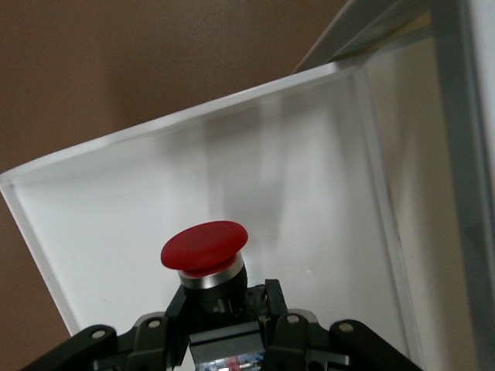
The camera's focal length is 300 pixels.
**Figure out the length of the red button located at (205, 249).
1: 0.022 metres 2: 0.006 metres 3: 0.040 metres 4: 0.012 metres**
3

